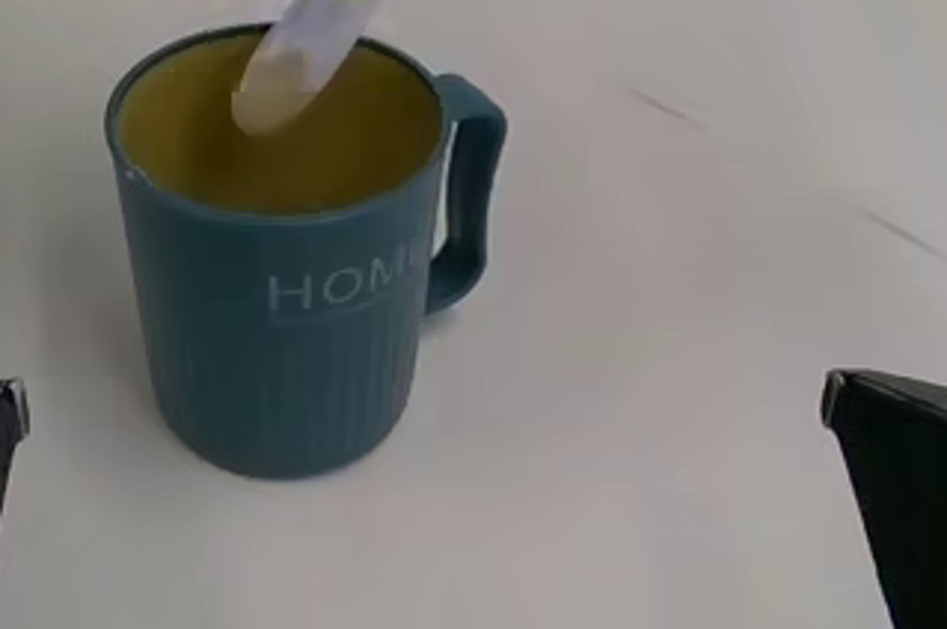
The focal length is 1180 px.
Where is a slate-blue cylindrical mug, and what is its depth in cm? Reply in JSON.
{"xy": [289, 277], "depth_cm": 25.1}
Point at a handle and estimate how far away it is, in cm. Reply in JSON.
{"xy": [479, 123], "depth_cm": 30.2}
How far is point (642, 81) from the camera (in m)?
0.454
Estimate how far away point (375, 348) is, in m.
0.279
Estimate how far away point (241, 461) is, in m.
0.302
